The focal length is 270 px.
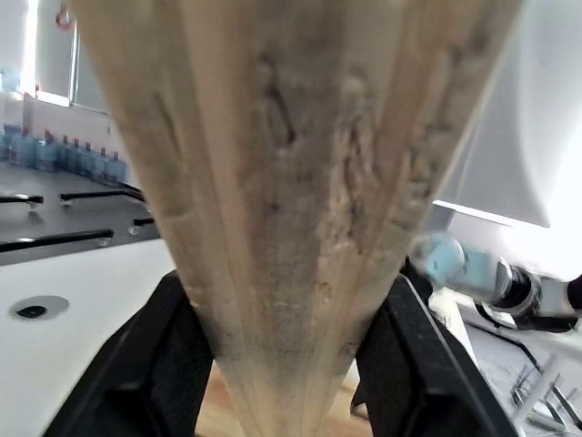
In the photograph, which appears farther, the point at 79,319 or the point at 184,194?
the point at 79,319

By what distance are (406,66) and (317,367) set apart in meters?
0.07

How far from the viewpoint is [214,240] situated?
0.166ft

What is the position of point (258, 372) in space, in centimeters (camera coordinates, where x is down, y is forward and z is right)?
(3.7, 7.5, -0.9)

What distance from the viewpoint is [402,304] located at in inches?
2.53

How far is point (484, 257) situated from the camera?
316 millimetres

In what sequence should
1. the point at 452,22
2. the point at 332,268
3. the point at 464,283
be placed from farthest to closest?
the point at 464,283
the point at 332,268
the point at 452,22

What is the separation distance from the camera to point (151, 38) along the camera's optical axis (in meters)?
0.03

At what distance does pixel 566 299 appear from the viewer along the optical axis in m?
0.34

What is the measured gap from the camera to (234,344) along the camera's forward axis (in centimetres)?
6.9

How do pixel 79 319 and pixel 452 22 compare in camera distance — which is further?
pixel 79 319

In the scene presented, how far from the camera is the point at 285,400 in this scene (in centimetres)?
8.3

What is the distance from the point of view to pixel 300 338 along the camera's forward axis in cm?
6.3

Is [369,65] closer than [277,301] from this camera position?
Yes

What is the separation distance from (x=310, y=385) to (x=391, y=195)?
0.06 meters

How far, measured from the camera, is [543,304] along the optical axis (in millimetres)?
339

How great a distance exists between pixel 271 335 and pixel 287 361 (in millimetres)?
11

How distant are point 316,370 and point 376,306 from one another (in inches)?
1.02

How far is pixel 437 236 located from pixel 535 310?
0.16 metres

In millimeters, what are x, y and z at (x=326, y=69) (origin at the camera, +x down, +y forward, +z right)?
(-20, 34, 4)

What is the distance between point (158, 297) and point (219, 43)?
0.05 meters

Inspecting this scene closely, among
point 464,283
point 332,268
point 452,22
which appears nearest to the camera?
point 452,22

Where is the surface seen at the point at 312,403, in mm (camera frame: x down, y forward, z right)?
(52, 87, 7)
